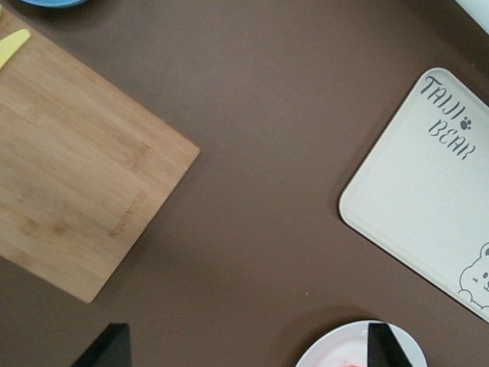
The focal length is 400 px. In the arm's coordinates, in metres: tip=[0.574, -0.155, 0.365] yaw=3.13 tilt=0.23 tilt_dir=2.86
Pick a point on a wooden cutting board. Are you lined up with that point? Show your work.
Wooden cutting board: pixel (58, 169)
Spot straight below the gripper: (204, 186)
Error right in the image ≈ -0.169 m
Error up in the image ≈ 0.031 m
Image right, in the arm's axes = (cos(yaw), sin(yaw)) = (cos(3.13), sin(3.13)) = (-1.000, 0.012)
Image up, in the arm's axes = (-sin(yaw), cos(yaw)) = (-0.012, -1.000)
Move = error right × image right + error up × image up = -0.169 × (-1.000, 0.012) + 0.031 × (-0.012, -1.000) = (0.169, -0.033) m
Target = tip + move = (0.574, -0.155) + (0.169, -0.033) = (0.743, -0.188) m
Distance to move = √(0.169² + (-0.033)²) = 0.172 m
Lined up (within 0.02 m)? 0.172 ≥ 0.02, so no
